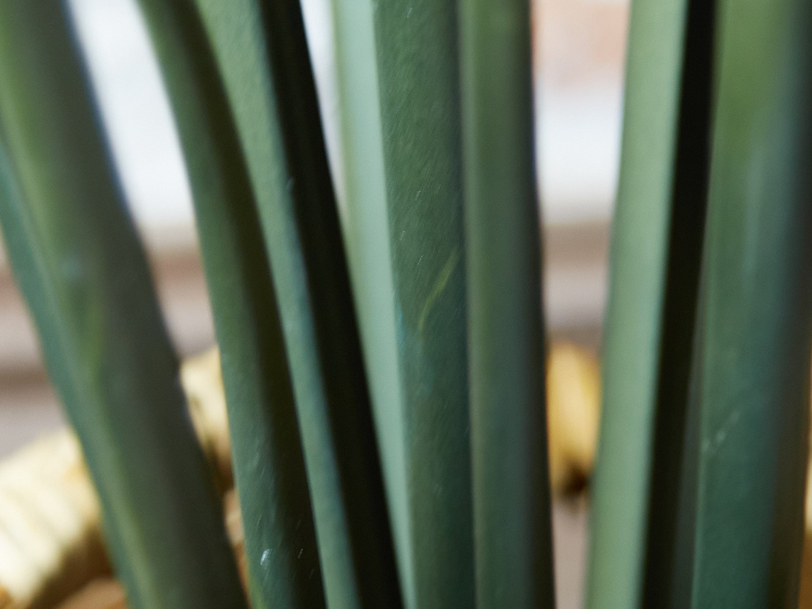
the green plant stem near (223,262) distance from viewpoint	11.6 in
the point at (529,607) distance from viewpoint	12.1 in
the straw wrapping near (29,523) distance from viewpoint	16.0 in
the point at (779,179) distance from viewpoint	10.2 in
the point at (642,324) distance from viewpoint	12.3 in
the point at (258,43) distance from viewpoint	12.3 in
